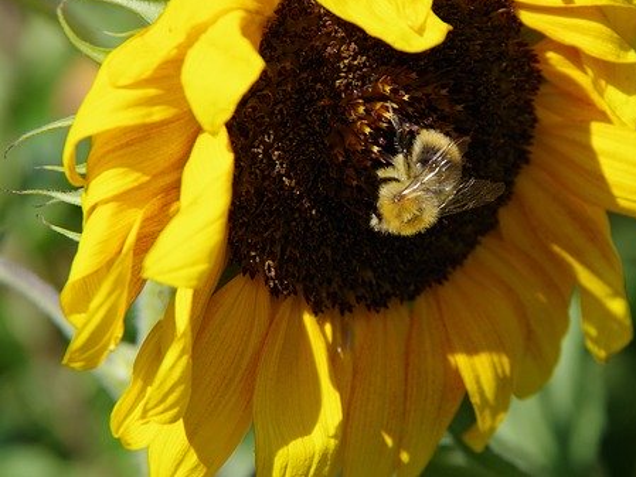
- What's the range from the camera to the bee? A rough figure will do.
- 357 millimeters
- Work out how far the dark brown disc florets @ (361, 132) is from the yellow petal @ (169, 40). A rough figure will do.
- 44 millimeters
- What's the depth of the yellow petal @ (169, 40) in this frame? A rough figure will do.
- 320 millimeters
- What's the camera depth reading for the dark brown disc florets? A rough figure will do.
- 355 millimeters
